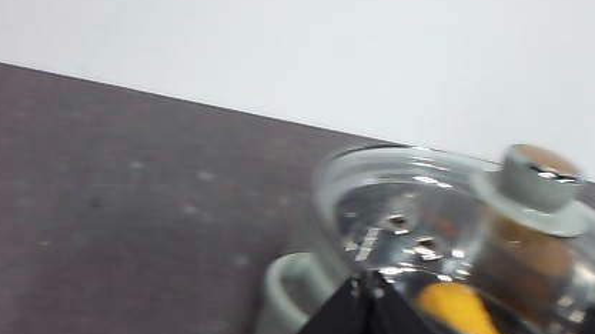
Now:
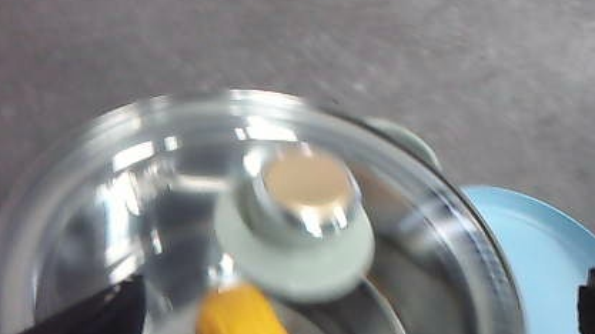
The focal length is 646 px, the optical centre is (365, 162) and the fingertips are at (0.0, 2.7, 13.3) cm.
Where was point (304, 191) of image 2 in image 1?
[542, 159]
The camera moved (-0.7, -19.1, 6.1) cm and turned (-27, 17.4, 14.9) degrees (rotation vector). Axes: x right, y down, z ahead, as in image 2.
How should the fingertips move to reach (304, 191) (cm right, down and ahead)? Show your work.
Match in image 1: (542, 159)
Lens distortion: small
With the camera's turn undone = (542, 159) rotated by (27, -17.4, -14.9) degrees = (299, -189)
Parallax in y = -189 - 191 = -380 px
Pixels from centre = -189 - 162 = -351 px
Depth = (focal length * move down - pixels from centre * move ahead) / parallax = (646 * (-19.1) - (-351) * 6.1) / (-380) = (-12338.6 - (-2141.1)) / (-380) = -10197.5 / (-380) = 26.8 cm
Right of the camera = (x - centre x) * depth / focal length = (304 - 365) * 26.8 / 646 = -2.5 cm
Down from the camera = (y - centre y) * depth / focal length = (191 - 162) * 26.8 / 646 = 1.2 cm
Offset = (right, down, depth) - fingertips = (-2.5, 1.2, 26.8) - (0.0, 2.7, 13.3) = (-2.5, -1.5, 13.5) cm
Between the fingers? no
